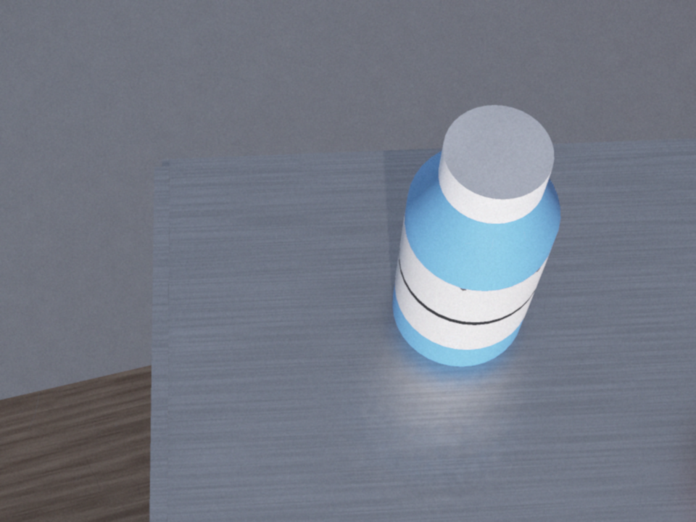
What is the Euclidean distance between the bottle near [476, 237] and the point at [612, 396] in cm? Round it.
Answer: 10 centimeters
how far is it the point at [426, 19] to the point at [460, 320]
(Unit: cm) Round it.
Answer: 154 centimeters
Tell me how far into the scene the bottle near [476, 237] sits, measured from the camera. (Unit: cm) Round it.
Answer: 33 centimeters
Does the point at [408, 394] lie farther from the camera than the point at [426, 19]? Yes or no?
Answer: no
